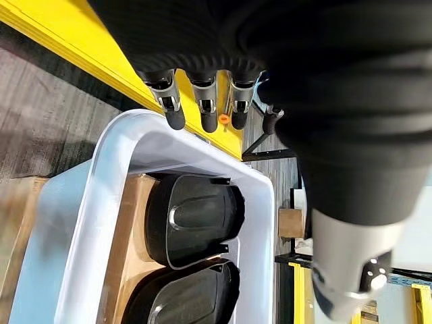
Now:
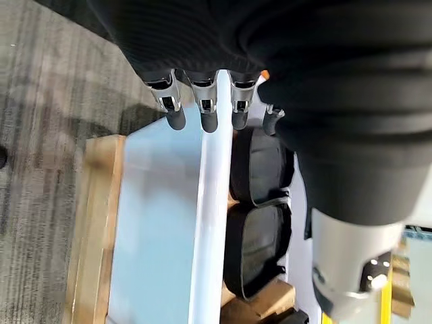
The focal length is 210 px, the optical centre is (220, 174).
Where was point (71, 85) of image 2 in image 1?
[1, 118]
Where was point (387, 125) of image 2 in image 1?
on the gripper
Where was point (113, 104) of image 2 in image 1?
[50, 140]
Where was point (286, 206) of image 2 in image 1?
[232, 264]
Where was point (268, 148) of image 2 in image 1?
[210, 196]
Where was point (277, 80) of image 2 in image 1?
on the gripper
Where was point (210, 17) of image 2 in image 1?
on the gripper
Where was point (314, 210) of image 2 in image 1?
on the gripper
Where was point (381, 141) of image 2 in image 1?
on the gripper
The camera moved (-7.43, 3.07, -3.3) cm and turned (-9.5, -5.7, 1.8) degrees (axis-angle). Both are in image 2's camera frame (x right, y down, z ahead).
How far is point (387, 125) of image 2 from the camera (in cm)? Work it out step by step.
In image 1: it moves with the camera, so can't triangulate
Depth by eye ≈ 4.7 cm
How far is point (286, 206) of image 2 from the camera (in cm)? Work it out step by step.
In image 1: (232, 264)
Lens distortion: small
Without the rotation = (232, 264) rotated by (9.5, 5.7, -1.8) degrees = (254, 225)
Shift in x = 254 − 286 = -32 px
Pixels from centre = 254 − 220 = 34 px
Depth = (focal length × move right − pixels from centre × move ahead) / shift = (210 × (-7.43) − 34 × (-3.3)) / (-32) = (-1560.3 − (-112.2)) / (-32) = -1448.1 / (-32) = 45.3 cm
